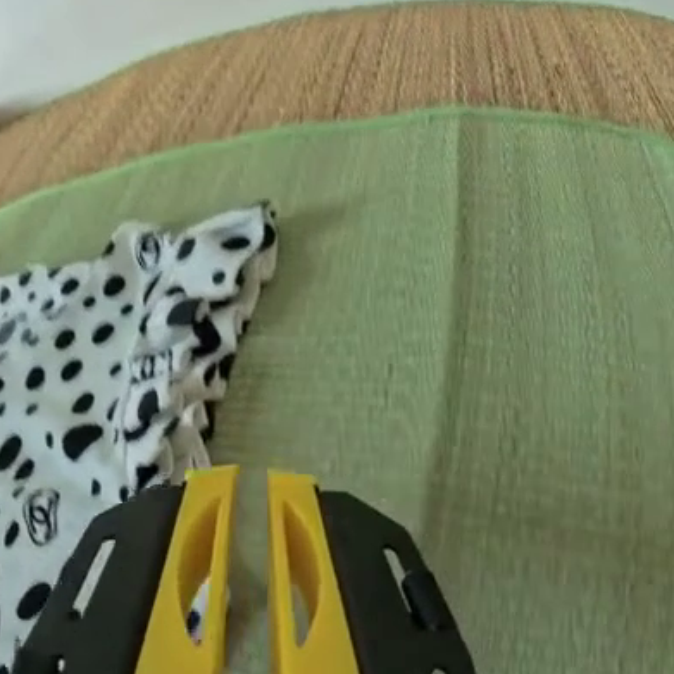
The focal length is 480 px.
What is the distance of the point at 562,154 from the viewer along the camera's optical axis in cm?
36.6

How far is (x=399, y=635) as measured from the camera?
69mm

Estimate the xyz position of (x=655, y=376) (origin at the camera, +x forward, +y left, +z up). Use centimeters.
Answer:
(24.9, -18.1, -1.0)

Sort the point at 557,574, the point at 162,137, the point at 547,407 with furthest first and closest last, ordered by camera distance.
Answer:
the point at 162,137, the point at 547,407, the point at 557,574

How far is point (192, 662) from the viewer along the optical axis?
58 mm

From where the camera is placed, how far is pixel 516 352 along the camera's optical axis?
0.274m

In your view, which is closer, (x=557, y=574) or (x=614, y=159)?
(x=557, y=574)

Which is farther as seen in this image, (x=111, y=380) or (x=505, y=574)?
(x=111, y=380)

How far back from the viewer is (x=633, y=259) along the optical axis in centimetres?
29.7

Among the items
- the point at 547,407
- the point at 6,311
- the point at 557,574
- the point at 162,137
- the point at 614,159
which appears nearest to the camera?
the point at 557,574

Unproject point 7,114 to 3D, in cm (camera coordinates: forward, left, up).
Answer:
(80.4, 61.0, 49.7)

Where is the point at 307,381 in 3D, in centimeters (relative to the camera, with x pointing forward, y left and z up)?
(29.4, 1.7, -2.7)

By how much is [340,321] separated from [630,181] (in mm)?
249

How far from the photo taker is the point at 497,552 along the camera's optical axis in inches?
8.40

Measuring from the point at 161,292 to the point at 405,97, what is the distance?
0.967ft

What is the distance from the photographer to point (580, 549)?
0.676ft

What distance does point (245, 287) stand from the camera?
343 mm

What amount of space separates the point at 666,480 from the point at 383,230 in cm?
23.6

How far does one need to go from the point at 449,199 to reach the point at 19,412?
37.1 cm

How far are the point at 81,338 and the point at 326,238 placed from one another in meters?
0.208

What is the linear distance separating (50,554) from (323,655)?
0.926 ft

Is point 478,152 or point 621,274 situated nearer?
point 621,274

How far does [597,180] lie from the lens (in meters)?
0.344
